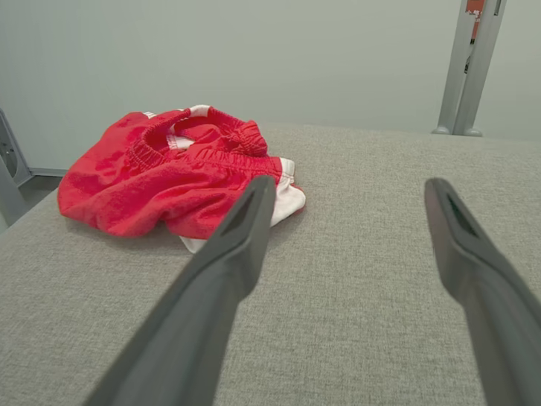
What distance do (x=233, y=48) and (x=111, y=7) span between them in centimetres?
23.2

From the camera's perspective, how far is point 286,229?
0.280 m

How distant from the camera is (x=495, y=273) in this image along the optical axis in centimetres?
6.7

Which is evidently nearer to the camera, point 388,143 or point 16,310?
point 16,310

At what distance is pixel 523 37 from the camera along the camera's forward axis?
1.841ft

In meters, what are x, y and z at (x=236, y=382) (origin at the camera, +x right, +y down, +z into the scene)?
(-0.016, 0.092, 0.200)

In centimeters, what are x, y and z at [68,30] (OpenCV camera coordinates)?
(-38.9, -33.4, 74.2)

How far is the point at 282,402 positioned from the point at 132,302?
0.114 metres

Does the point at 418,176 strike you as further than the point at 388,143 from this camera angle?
No

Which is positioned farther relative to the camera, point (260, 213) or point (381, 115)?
point (381, 115)

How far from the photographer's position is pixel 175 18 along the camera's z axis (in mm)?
684

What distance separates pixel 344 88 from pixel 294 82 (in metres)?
0.100

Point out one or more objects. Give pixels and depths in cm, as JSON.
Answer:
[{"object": "pale wall", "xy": [196, 3], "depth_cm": 65.9}, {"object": "metal post", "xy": [484, 40], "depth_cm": 58.4}]

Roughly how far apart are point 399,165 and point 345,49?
39.6 cm

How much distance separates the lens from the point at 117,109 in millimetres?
822

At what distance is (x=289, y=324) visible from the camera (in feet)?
0.721

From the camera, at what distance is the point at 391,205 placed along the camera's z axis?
0.955ft

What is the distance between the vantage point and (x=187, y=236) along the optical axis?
26.2 centimetres
